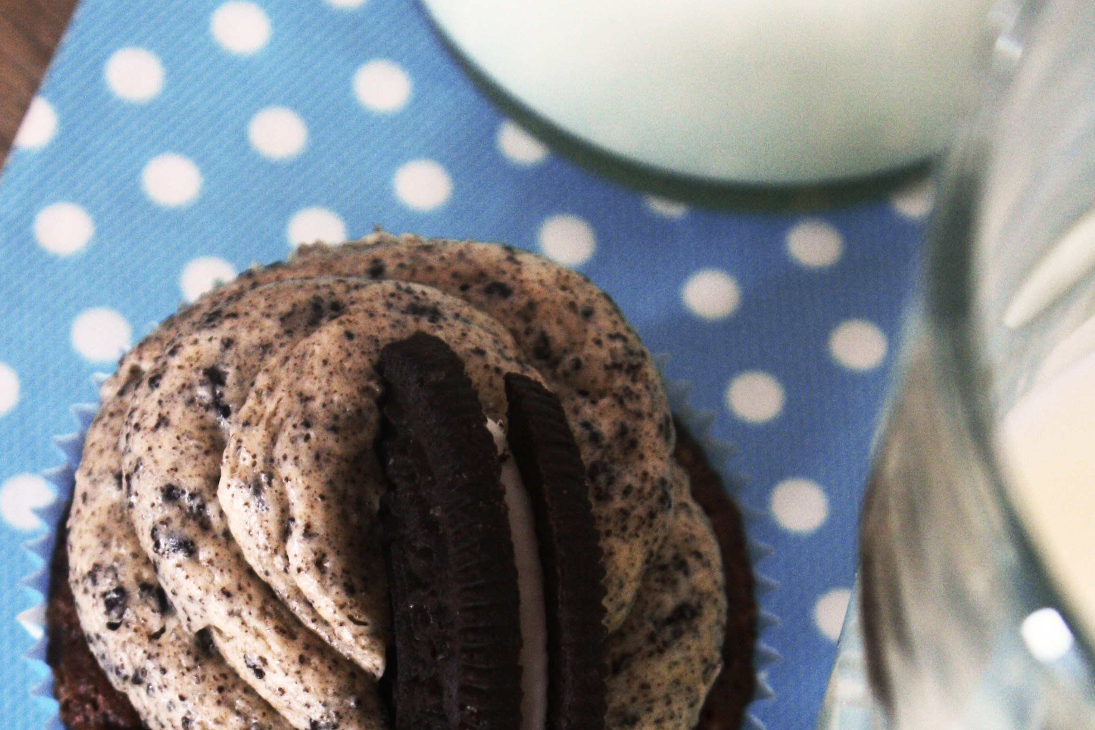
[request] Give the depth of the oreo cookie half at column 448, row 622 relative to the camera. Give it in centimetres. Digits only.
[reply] 20.1
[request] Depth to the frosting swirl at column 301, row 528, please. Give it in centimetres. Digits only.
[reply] 21.5
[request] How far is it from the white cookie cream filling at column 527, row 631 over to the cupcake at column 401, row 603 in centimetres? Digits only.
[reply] 1.2
